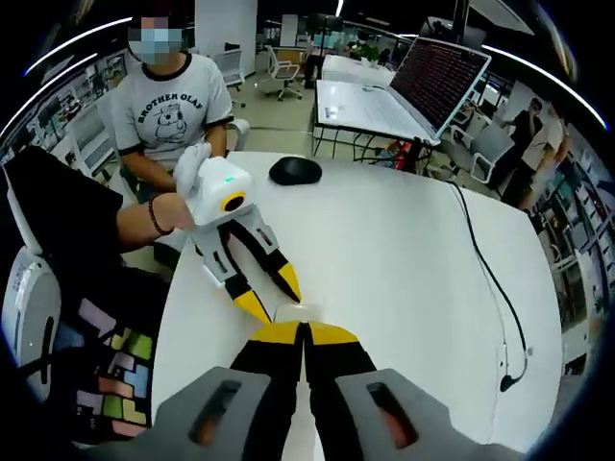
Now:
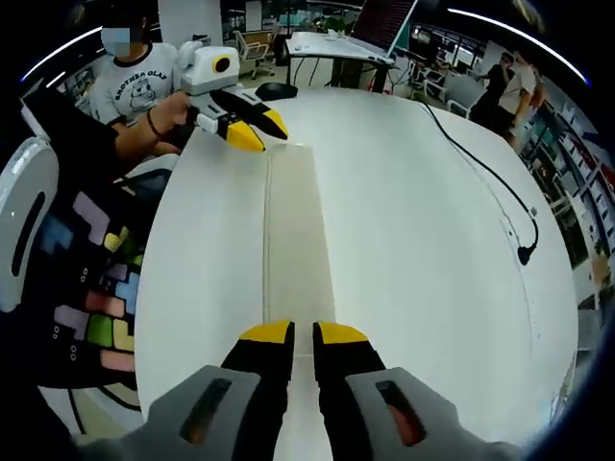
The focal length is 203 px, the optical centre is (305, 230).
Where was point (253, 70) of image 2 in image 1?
[280, 90]
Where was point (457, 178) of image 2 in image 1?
[470, 312]
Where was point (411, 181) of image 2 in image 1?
[419, 334]
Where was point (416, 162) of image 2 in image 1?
[432, 302]
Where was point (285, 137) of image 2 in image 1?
[294, 300]
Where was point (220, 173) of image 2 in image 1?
[222, 310]
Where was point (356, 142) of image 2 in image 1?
[375, 279]
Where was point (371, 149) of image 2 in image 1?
[389, 289]
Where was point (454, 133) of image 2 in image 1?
[482, 232]
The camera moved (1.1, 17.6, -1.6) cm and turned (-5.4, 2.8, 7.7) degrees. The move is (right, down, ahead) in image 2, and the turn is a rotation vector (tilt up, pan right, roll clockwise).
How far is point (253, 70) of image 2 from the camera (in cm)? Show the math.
In image 1: (280, 90)
Lens distortion: too large to triangulate
Depth ≈ 238.8 cm
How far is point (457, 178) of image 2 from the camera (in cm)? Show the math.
In image 1: (470, 312)
Lens distortion: too large to triangulate
Depth ≈ 28.7 cm
